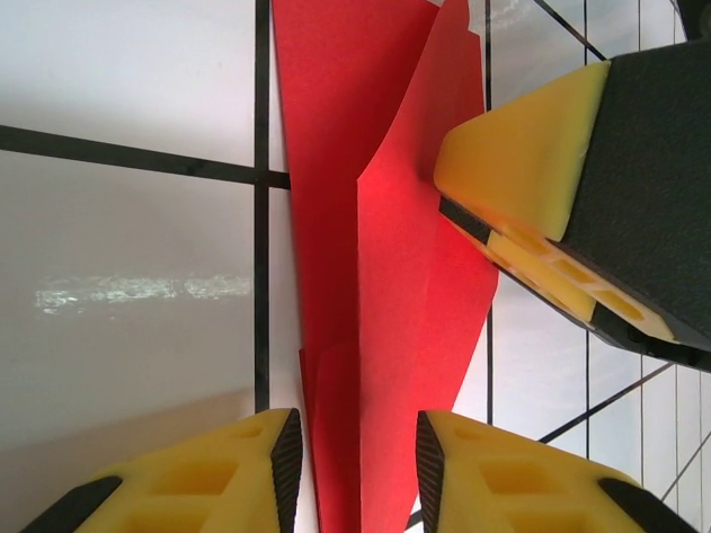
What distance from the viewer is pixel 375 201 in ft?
0.375

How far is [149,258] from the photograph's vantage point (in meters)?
0.086

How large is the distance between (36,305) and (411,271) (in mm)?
86

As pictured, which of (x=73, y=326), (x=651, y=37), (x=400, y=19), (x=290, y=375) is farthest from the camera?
(x=651, y=37)

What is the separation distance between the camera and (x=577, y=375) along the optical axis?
23.0 centimetres

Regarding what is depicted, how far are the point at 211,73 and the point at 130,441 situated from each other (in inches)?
3.00

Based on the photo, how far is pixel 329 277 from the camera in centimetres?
11.5

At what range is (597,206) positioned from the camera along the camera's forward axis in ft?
0.269

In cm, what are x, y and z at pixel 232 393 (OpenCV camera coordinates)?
(-2.7, 2.8, 9.8)

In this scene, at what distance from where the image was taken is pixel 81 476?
0.078 meters

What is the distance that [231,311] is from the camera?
0.321ft

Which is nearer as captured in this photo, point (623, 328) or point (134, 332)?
point (134, 332)

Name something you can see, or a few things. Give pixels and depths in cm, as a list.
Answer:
- paper [389, 277]: 11.9 cm

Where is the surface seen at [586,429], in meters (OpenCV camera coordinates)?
(0.124, 0.088, 0.238)

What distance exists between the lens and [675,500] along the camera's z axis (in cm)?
37.5

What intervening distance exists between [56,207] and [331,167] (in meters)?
0.063

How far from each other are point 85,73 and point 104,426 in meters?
0.064

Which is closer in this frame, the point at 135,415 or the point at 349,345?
the point at 135,415
